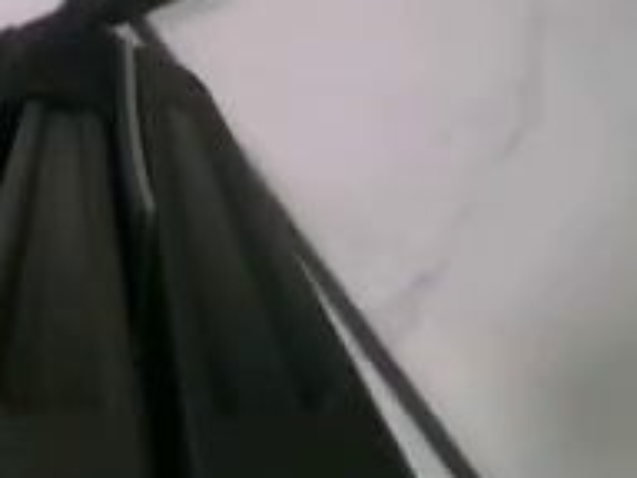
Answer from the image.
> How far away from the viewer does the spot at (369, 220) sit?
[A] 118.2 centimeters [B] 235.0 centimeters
[A] 118.2 centimeters
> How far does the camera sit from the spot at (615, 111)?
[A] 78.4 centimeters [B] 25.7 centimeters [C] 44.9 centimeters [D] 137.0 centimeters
[D] 137.0 centimeters
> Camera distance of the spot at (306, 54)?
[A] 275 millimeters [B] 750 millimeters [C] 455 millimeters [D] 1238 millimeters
[D] 1238 millimeters
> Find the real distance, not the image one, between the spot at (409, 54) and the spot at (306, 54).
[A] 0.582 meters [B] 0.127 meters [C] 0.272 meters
[B] 0.127 meters
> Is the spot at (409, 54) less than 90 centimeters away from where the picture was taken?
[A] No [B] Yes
[A] No
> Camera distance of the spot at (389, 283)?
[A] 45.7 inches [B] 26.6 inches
[A] 45.7 inches
